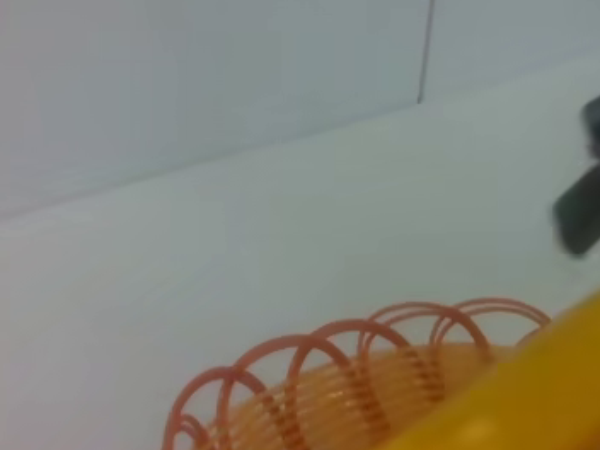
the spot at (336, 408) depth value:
12.5 inches
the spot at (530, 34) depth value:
30.1 inches
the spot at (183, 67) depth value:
21.0 inches
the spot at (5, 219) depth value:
19.4 inches
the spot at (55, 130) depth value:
19.4 inches
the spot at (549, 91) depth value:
29.5 inches
